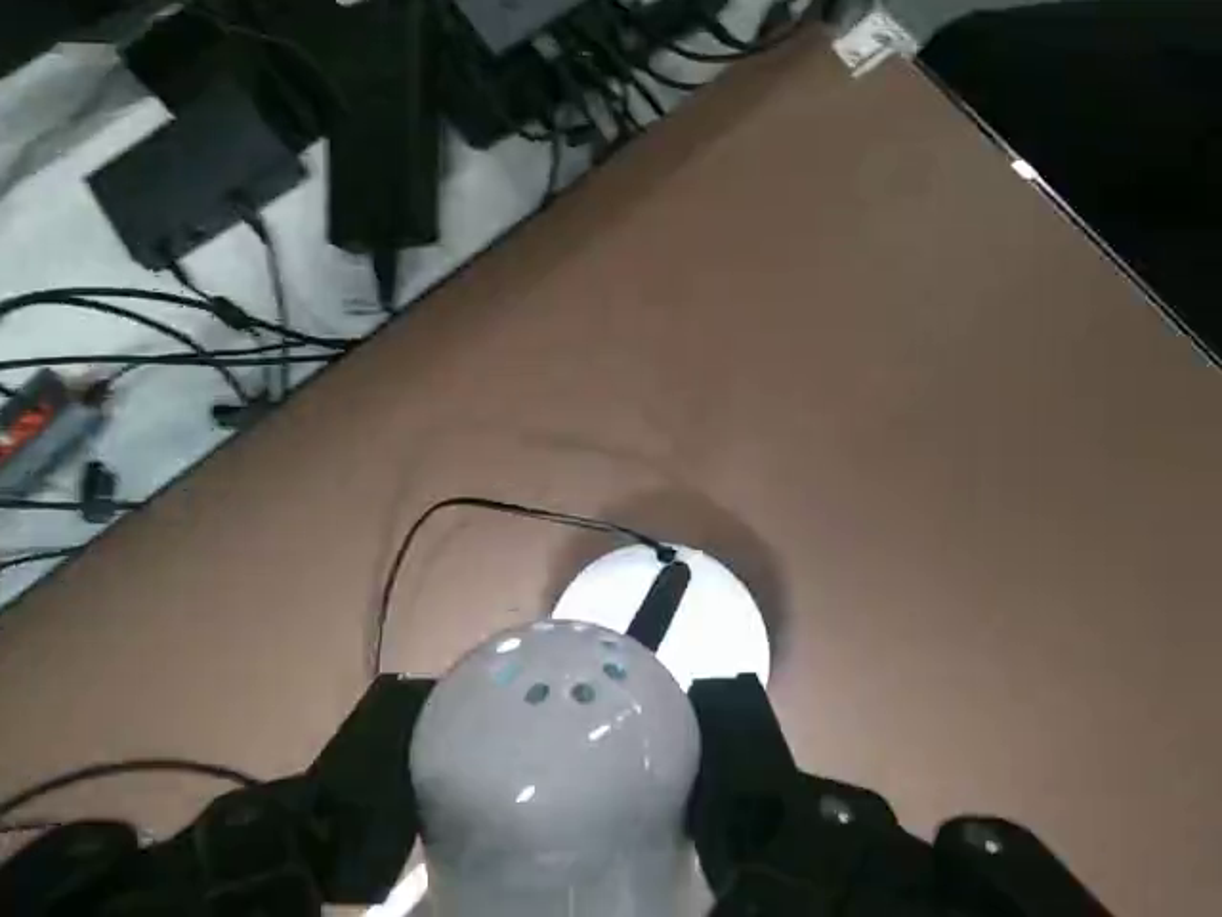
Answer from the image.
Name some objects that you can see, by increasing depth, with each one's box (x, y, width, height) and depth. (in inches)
power strip: [0, 369, 105, 130], 21.4 in
black power adapter: [328, 0, 115, 308], 21.6 in

